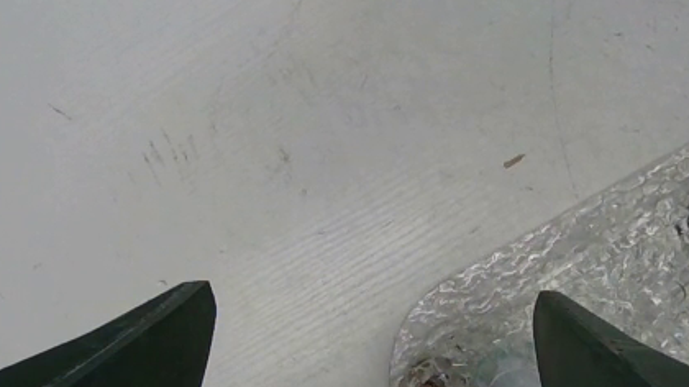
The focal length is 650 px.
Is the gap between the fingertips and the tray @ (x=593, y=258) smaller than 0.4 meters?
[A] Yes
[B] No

A

